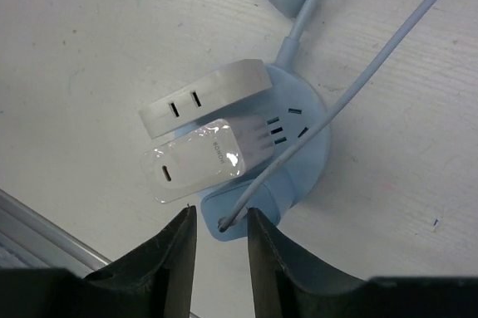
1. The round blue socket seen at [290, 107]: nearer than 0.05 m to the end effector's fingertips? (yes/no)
no
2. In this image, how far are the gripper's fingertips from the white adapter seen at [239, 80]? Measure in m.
about 0.061 m
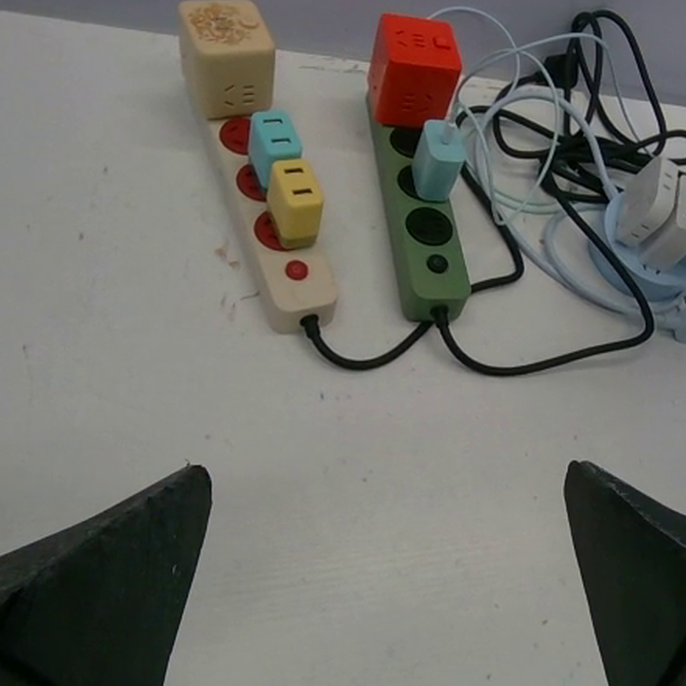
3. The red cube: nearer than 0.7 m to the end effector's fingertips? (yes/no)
yes
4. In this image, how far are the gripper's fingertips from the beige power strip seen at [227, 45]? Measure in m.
about 0.376 m
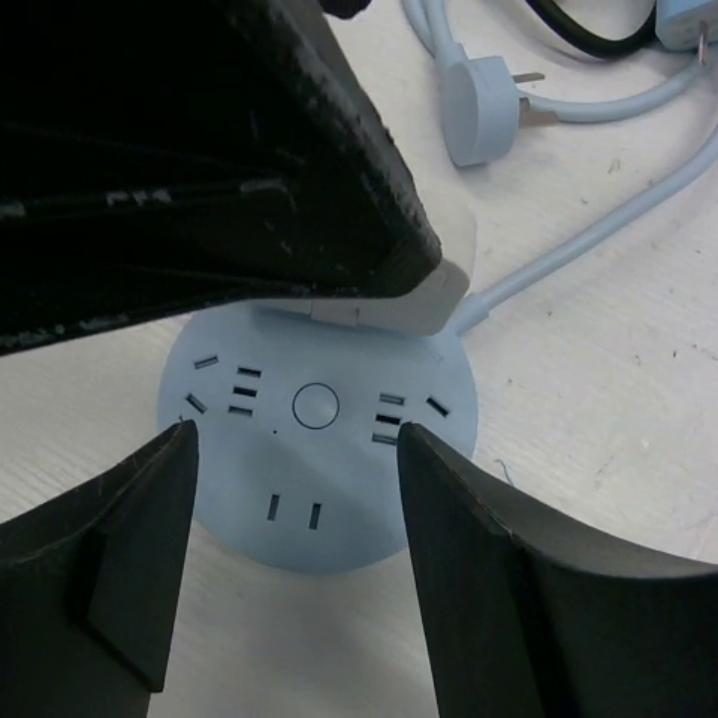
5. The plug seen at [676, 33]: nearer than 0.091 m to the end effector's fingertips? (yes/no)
no
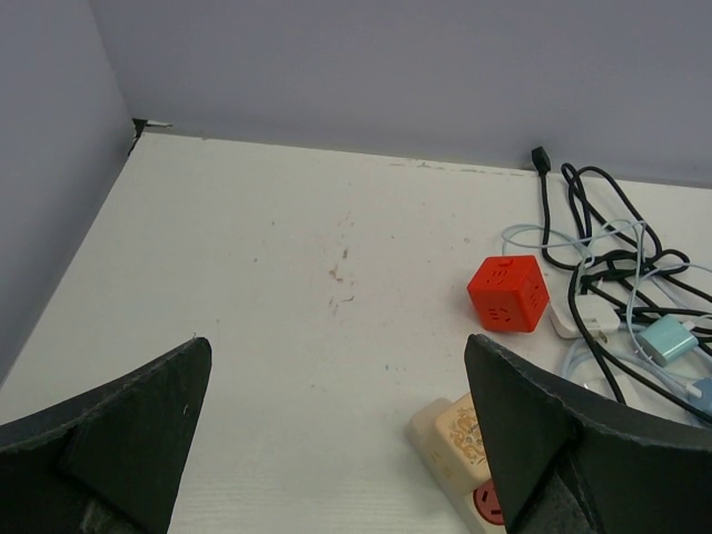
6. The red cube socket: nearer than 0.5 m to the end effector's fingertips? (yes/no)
yes
